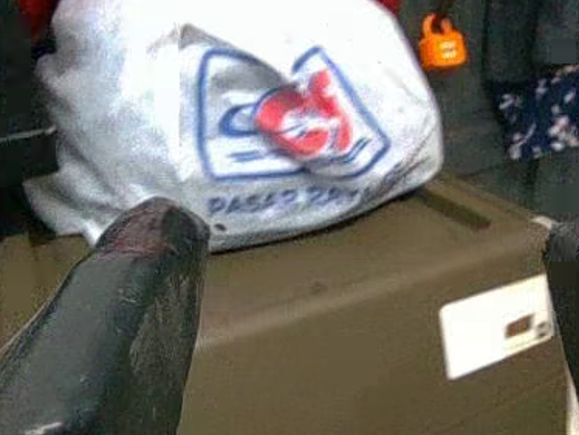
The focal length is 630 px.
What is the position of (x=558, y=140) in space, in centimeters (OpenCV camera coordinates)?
(44.1, -12.7, 101.4)

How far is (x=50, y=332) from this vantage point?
66 millimetres

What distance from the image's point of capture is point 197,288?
0.313 feet

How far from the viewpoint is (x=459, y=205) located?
0.491m

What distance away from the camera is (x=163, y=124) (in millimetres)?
428

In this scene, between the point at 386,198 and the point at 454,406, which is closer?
the point at 454,406

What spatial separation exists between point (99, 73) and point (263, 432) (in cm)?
26.7

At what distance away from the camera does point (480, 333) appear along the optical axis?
1.358ft

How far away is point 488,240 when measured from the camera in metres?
0.429

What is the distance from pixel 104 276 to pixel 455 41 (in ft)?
2.893

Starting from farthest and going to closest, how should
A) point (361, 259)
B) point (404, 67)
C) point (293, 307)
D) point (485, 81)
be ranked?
1. point (485, 81)
2. point (404, 67)
3. point (361, 259)
4. point (293, 307)

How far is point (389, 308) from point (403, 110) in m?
0.181

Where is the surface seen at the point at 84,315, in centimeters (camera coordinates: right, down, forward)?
(-2.1, 1.0, 6.7)

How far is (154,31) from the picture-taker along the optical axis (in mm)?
439

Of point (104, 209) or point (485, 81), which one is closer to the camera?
point (104, 209)

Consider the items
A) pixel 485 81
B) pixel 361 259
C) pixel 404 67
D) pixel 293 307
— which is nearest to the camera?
pixel 293 307

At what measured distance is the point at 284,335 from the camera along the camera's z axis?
1.179 ft

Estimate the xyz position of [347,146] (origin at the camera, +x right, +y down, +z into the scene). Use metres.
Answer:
(0.041, -0.051, 0.450)

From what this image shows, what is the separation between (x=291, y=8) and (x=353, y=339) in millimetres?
246

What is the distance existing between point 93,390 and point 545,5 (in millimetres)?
951

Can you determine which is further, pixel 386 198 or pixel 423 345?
pixel 386 198

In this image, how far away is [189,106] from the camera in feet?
1.432

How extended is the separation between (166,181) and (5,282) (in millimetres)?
117
